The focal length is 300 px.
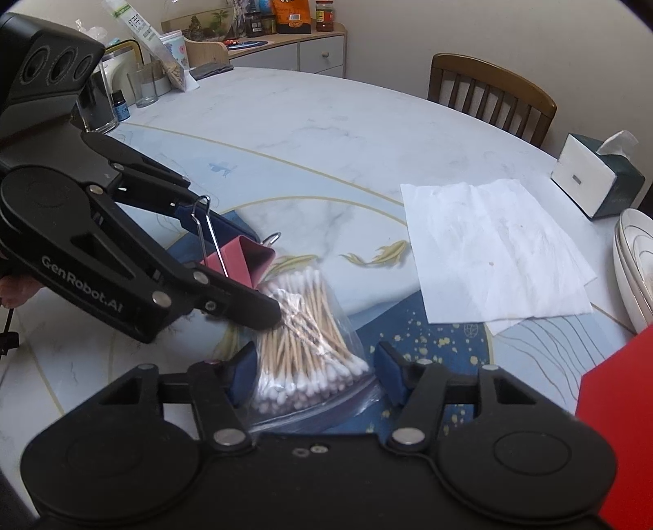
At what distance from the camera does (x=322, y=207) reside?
248 mm

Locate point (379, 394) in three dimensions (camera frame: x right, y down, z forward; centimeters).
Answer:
(3.0, 5.9, 14.6)

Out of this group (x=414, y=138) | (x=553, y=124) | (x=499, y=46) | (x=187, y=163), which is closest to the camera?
(x=187, y=163)

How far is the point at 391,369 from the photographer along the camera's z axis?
110 mm

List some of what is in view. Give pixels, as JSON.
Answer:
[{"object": "clip", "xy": [241, 261]}]

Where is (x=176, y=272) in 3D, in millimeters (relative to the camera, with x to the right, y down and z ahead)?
(-53, -2, 103)

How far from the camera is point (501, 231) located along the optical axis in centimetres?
23.1

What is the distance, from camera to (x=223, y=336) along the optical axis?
0.577ft

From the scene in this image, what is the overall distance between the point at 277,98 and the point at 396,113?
18.6 centimetres

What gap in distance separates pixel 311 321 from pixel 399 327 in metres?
0.065

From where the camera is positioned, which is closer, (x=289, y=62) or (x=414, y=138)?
(x=414, y=138)

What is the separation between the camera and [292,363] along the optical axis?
5.22 inches

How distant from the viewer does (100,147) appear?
13.2 centimetres

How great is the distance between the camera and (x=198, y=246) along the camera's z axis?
0.221 m

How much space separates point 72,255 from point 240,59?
0.795 meters

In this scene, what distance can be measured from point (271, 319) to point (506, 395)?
103 mm

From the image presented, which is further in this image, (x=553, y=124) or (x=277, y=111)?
(x=553, y=124)

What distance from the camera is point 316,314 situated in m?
0.147
